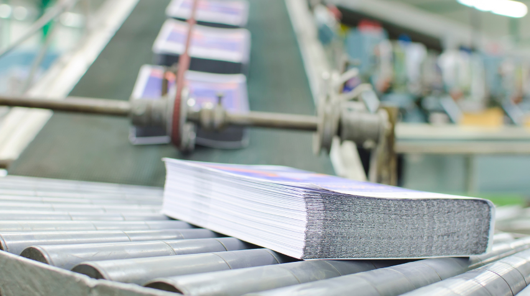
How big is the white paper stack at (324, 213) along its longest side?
28.1 cm or so.
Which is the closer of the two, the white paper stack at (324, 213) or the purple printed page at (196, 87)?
Looks like the white paper stack.
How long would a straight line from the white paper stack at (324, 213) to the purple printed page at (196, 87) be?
About 62.0 cm apart.
